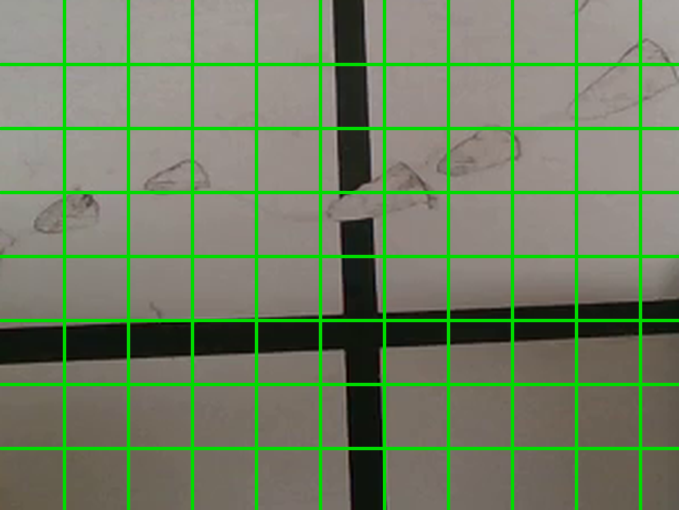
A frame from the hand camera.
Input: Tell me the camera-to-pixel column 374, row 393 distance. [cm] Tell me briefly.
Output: That's 10.2 centimeters.
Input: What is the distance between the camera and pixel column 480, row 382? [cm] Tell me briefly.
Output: Somewhere near 10.3 centimeters.
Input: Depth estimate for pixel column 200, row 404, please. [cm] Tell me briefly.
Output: It's about 10.2 centimeters away.
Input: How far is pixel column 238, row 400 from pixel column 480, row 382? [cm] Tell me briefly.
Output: Roughly 2.7 centimeters in a straight line.
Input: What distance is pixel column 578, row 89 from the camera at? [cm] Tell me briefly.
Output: 10.9 centimeters.
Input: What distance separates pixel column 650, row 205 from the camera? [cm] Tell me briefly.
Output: Looks like 10.7 centimeters.
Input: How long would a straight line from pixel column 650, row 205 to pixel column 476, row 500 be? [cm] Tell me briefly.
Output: They're about 4.1 centimeters apart.
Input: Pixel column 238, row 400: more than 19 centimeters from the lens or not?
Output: nope
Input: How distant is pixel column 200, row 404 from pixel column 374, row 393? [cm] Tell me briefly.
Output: It's about 1.9 centimeters.
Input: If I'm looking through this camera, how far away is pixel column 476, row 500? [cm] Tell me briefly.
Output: 10.1 centimeters from the camera.
